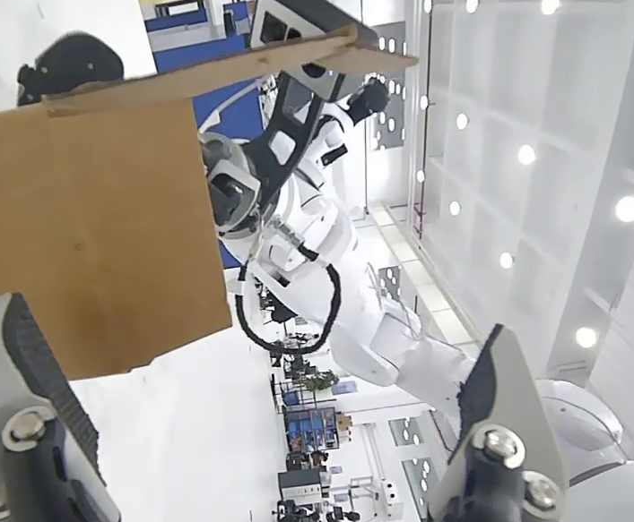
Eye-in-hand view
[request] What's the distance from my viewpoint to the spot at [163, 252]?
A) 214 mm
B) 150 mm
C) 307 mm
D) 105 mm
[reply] B)
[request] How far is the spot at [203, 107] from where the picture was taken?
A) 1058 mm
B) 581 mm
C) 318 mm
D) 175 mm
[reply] A)
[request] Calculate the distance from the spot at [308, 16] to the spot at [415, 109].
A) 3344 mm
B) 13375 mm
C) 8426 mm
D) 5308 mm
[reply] C)
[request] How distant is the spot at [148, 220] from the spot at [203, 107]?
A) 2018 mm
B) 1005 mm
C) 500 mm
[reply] B)
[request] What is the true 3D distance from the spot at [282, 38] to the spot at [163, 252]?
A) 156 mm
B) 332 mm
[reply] A)
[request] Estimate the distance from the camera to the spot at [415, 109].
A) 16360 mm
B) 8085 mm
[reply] B)
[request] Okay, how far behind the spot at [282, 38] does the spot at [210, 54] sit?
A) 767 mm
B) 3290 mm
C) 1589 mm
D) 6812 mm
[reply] A)
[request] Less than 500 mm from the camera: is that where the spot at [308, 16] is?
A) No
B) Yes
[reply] B)
